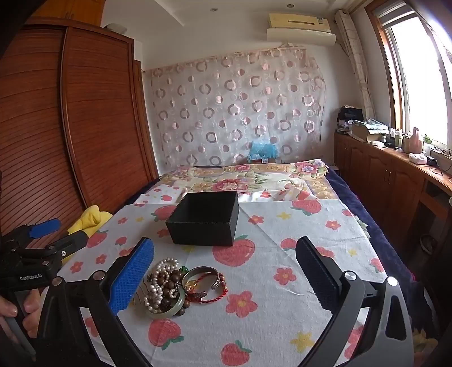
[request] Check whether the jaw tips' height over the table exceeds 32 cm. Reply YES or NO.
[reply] NO
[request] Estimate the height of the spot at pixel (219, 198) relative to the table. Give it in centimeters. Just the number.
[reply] 4.1
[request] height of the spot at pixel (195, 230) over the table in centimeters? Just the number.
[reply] 4.1
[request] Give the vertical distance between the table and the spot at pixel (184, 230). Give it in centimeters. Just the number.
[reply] 4.0
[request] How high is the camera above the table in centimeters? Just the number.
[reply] 23.7
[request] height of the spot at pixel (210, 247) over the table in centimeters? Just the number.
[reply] 0.0
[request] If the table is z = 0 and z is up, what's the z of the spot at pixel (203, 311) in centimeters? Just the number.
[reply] 0.0
